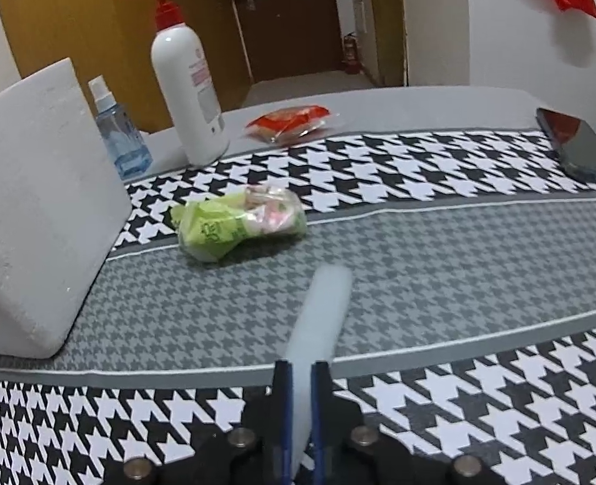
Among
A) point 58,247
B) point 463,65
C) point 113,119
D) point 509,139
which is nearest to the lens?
point 58,247

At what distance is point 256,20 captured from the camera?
3.06 metres

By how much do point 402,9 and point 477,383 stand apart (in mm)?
2071

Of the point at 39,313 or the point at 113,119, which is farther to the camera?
the point at 113,119

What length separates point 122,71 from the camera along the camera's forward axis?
112.4 cm

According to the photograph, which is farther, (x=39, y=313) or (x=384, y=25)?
(x=384, y=25)

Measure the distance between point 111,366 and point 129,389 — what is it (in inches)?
0.92

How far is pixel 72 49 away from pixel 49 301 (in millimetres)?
1439

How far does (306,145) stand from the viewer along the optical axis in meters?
0.32

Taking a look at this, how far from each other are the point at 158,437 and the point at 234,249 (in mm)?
128

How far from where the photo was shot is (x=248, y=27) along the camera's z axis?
311.9cm

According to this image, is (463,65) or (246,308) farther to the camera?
(463,65)

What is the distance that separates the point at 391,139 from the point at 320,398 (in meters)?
0.27

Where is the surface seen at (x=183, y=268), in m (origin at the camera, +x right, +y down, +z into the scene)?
(-0.078, 0.016, 0.220)

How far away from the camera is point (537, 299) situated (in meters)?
0.15

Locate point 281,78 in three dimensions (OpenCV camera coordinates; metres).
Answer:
(-0.190, -1.876, 3.526)

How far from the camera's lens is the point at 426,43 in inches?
54.77

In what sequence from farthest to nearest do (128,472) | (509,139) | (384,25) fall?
(384,25)
(509,139)
(128,472)

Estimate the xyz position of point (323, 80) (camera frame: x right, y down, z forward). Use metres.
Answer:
(0.252, -1.689, 3.208)

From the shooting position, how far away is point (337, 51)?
3309mm

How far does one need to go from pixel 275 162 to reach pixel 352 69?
348.7cm

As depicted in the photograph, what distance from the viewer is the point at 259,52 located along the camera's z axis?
3310 mm

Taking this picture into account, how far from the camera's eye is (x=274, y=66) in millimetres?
3432
